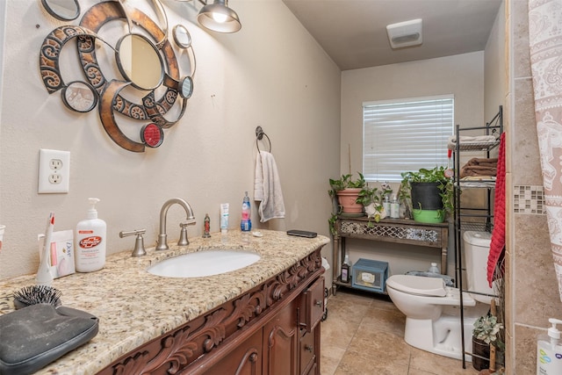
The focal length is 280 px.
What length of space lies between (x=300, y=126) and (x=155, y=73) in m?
1.36

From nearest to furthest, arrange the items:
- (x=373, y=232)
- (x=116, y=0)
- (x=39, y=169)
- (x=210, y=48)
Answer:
1. (x=39, y=169)
2. (x=116, y=0)
3. (x=210, y=48)
4. (x=373, y=232)

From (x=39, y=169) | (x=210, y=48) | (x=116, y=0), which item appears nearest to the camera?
(x=39, y=169)

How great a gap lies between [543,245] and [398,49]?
95.7 inches

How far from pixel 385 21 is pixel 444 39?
0.67 meters

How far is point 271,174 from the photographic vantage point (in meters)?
1.72

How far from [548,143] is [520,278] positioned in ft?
1.37

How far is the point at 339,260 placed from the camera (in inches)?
122

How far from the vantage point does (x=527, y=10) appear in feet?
2.86

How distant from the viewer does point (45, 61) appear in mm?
779

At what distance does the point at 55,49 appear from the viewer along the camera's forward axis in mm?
798

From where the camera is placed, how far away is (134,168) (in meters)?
1.05

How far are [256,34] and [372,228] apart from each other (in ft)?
6.45

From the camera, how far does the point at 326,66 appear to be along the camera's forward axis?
284 centimetres

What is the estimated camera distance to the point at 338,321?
93.6 inches

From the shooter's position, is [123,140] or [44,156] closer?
[44,156]

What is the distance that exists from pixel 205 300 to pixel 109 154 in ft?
2.13

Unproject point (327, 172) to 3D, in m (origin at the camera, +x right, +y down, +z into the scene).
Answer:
(0.48, -0.15, 2.90)

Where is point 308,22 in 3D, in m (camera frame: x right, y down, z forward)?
(0.23, -1.35, 2.30)

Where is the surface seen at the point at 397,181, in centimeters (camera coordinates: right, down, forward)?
(125, -7, 301)

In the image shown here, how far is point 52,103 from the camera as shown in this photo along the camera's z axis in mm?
804

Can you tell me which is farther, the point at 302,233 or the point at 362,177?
the point at 362,177
